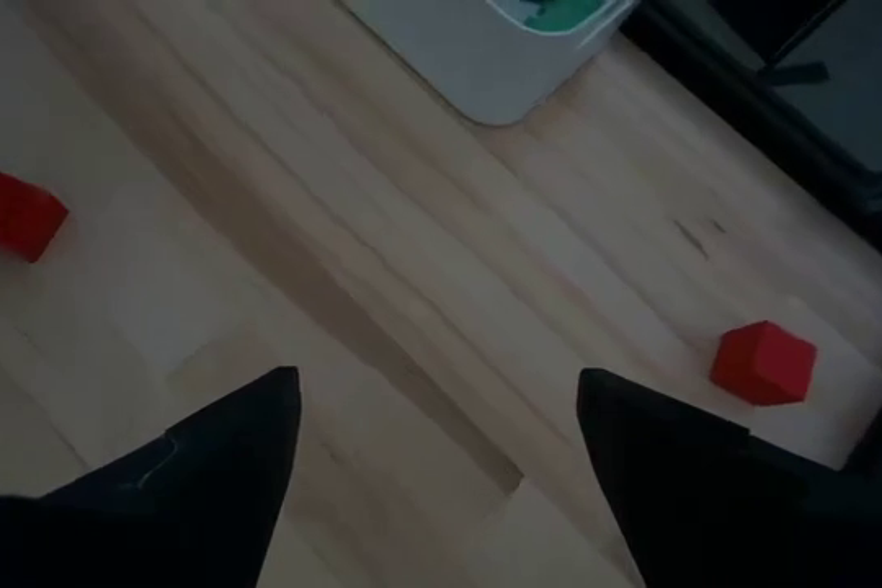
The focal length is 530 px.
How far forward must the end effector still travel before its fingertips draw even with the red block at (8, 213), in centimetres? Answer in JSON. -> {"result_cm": 14.1}
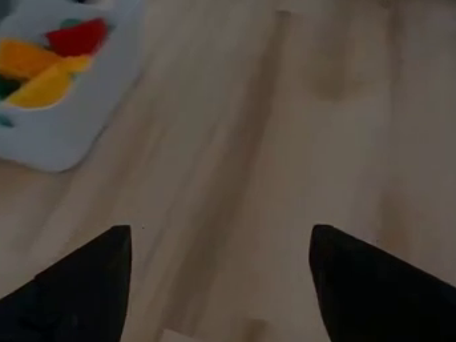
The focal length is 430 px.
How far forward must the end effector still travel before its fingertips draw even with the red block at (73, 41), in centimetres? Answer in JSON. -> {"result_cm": 36.4}
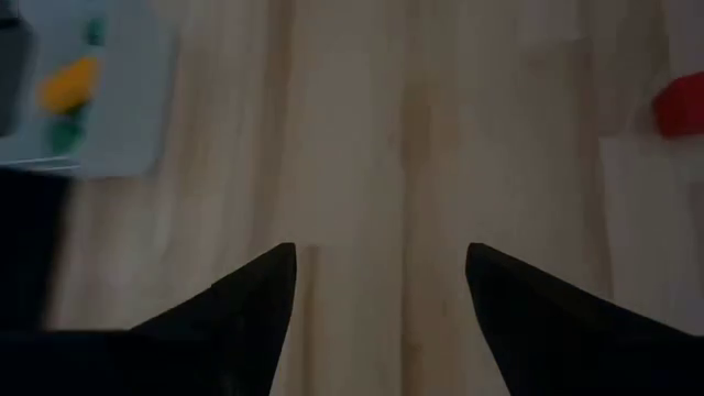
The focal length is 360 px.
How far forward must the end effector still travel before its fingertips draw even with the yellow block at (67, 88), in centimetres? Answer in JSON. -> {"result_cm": 28.9}
